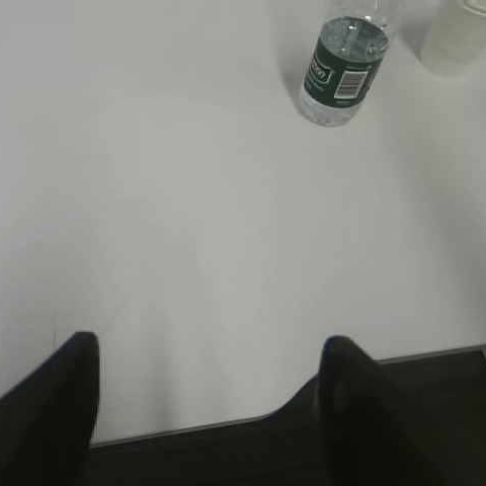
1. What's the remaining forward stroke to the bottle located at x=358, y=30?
Estimated 29.9 centimetres.
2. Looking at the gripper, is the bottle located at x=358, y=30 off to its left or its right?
Right, I think.
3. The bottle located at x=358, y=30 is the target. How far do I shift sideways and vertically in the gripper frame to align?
Go 11.0 centimetres to the right and 7.5 centimetres up.
